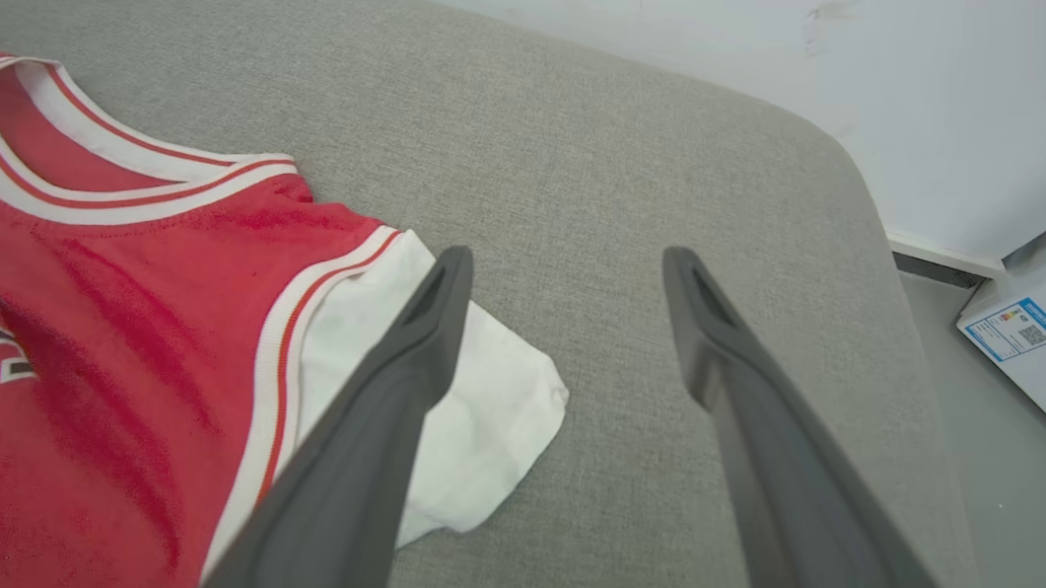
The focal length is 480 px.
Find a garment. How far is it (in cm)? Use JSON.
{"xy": [168, 300], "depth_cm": 19.4}
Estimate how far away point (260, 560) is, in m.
0.050
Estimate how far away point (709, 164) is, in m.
0.347
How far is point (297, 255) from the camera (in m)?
0.216
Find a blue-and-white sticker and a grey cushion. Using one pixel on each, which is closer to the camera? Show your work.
Blue-and-white sticker: at (1018, 330), depth ≈ 70.1 cm
Grey cushion: at (558, 157), depth ≈ 30.8 cm
Compare the depths: 30.8 < 70.1
Closer to the camera: grey cushion
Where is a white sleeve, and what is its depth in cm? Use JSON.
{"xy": [492, 423], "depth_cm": 20.6}
